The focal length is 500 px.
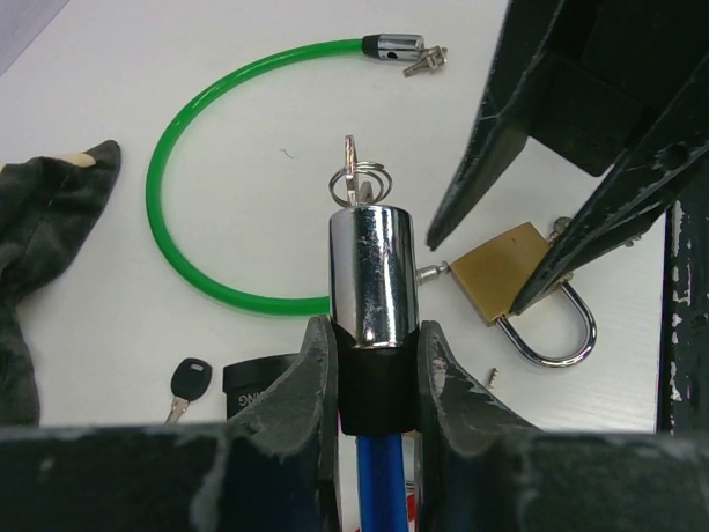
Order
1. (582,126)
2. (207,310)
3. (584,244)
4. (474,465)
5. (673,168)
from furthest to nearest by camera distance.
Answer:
(207,310), (582,126), (584,244), (673,168), (474,465)

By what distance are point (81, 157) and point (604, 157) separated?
1.426 ft

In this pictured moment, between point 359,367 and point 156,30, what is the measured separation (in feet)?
2.00

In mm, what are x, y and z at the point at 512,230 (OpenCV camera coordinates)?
(111, -25, 342)

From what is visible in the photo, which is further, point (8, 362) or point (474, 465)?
point (8, 362)

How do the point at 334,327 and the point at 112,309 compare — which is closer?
the point at 334,327

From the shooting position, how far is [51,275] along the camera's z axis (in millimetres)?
419

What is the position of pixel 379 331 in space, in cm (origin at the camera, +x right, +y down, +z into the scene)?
(0.7, 1.7, 12.8)

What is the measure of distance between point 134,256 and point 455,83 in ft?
1.03

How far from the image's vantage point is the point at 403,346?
0.12 m

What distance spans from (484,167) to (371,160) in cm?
23.5

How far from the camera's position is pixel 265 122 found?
473 mm

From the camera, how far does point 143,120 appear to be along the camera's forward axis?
1.673 ft

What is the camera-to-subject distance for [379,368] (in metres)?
0.10

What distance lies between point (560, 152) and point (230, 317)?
256 millimetres

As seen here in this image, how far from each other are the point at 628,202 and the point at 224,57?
1.561ft

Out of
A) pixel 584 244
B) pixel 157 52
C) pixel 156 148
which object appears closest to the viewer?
pixel 584 244

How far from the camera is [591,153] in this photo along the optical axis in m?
0.21

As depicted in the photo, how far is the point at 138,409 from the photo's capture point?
0.35 metres

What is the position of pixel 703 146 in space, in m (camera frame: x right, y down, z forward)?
(0.111, -0.038, 0.150)

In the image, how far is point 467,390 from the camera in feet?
0.30

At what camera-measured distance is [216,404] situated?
1.127 ft

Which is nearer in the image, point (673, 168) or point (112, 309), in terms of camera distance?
point (673, 168)
